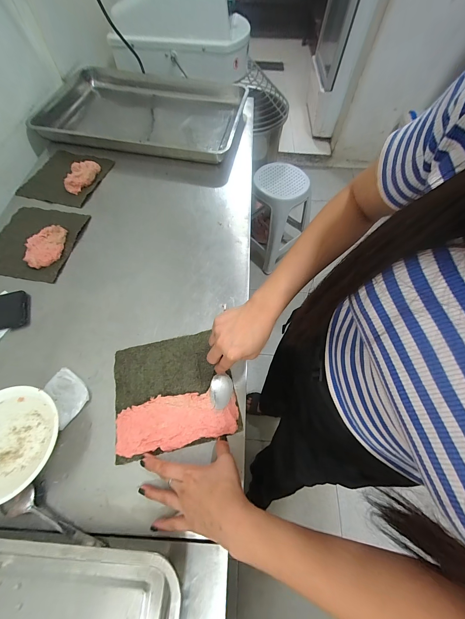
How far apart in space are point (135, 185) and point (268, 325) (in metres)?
0.56

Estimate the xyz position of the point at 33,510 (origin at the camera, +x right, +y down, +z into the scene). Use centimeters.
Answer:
(-26.5, 26.8, 32.7)

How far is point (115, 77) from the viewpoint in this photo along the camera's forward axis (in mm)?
849

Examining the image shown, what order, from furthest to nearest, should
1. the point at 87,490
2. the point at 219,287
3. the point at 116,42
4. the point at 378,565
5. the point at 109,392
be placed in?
the point at 116,42 → the point at 219,287 → the point at 109,392 → the point at 87,490 → the point at 378,565

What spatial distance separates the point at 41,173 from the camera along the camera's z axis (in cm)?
64.4

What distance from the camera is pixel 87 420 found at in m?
0.39

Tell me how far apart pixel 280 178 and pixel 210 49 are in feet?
1.73

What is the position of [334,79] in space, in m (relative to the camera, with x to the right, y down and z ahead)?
(0.646, -1.462, 1.556)

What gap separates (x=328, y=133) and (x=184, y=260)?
1974 millimetres

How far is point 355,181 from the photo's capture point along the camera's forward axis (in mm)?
321

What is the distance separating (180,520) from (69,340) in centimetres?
34.5

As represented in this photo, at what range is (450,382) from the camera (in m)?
0.13

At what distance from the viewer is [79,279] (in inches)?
20.03

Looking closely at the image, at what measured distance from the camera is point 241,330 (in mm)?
340

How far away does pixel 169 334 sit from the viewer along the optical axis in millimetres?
463

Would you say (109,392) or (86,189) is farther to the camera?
(86,189)

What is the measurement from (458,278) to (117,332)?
478 millimetres

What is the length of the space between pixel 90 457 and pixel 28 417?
0.374 ft

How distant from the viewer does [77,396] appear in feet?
1.33

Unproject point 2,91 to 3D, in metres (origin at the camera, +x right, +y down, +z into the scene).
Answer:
(-0.643, -0.610, 0.687)

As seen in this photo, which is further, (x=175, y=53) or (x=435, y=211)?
(x=175, y=53)

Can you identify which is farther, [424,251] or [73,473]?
[73,473]

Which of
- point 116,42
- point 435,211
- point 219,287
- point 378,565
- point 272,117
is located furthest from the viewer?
point 272,117
